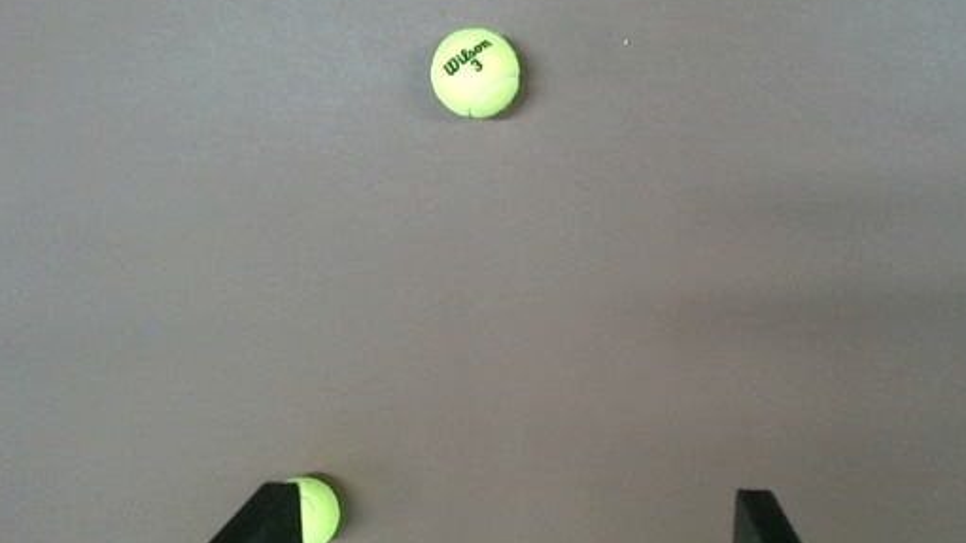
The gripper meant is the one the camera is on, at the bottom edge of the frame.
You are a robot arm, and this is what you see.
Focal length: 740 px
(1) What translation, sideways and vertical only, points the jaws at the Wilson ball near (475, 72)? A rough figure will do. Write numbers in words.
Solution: left: fifty-eight millimetres and up: one hundred sixty-three millimetres
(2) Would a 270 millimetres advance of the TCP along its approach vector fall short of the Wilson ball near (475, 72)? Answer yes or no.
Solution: yes
